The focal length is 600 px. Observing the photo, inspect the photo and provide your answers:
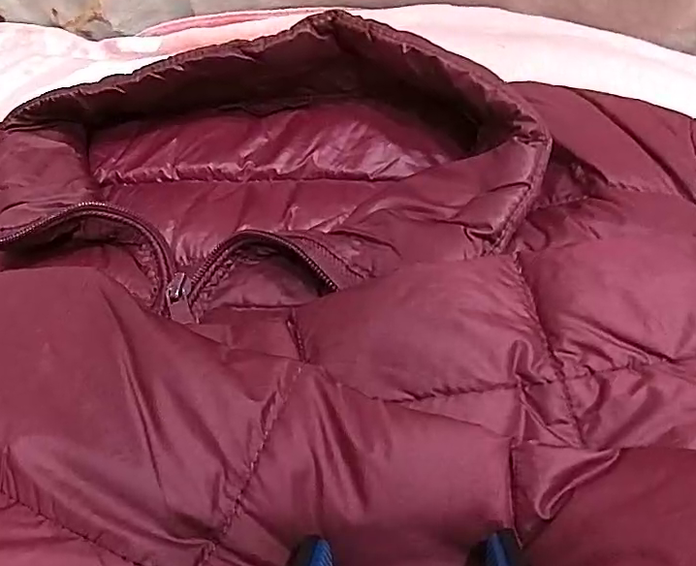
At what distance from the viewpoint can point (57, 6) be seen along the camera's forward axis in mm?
452

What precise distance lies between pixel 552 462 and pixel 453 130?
5.71 inches

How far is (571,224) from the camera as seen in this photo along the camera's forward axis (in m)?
0.180

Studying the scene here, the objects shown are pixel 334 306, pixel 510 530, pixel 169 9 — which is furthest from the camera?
pixel 169 9

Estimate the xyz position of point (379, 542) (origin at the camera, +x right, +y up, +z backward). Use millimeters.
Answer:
(6, -51, -111)

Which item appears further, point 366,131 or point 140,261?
point 366,131

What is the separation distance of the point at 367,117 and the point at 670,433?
17.7cm

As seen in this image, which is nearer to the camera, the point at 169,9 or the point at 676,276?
the point at 676,276

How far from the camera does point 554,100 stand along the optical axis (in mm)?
218

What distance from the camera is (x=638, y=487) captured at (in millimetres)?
104

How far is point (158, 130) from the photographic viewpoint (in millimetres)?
264

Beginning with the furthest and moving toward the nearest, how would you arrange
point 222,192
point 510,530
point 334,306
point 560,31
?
point 560,31 > point 222,192 > point 334,306 > point 510,530

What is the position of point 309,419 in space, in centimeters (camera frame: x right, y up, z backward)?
(-0.8, -2.9, -12.5)

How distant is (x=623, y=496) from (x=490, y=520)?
0.091 ft

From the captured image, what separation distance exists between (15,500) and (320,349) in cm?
8.1

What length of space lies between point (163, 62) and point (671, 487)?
0.248 meters

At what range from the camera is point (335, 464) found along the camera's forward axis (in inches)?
4.66

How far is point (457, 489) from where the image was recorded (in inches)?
4.44

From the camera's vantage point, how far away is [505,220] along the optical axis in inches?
6.89

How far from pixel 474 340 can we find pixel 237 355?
0.056m

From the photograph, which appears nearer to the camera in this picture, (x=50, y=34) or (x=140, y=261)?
(x=140, y=261)

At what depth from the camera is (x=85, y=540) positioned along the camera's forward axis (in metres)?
0.110

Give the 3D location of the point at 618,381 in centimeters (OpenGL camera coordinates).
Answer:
(6.3, -2.1, -12.7)
